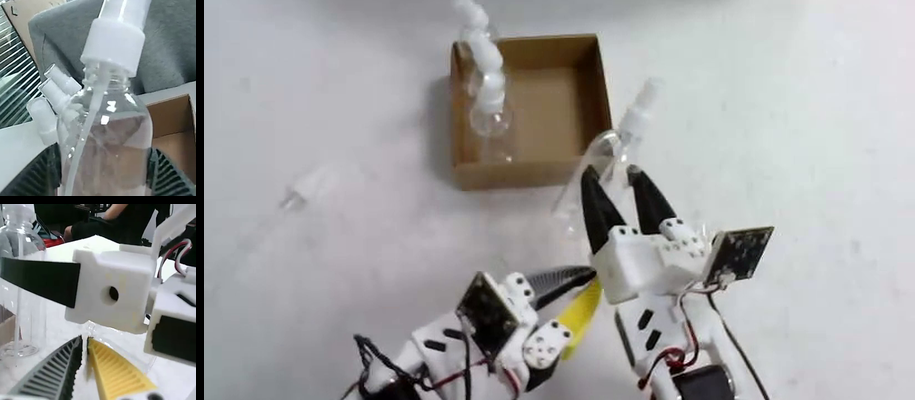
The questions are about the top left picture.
I'd like the distance from the camera to point (102, 85). Give it in meters. Tell me briefly. Answer: 0.108 metres from the camera.
What's the camera's distance to point (102, 139)? Give it in meters. Tell me briefly. Answer: Point (102, 139) sits about 0.112 metres away.
How far do you reckon point (118, 181) is from point (102, 139)? Give it in meters. Tell me briefly. Answer: That's roughly 0.023 metres.
Which is further off, point (27, 143) or point (132, 170)? Tell me briefly. Answer: Point (27, 143), I'd say.
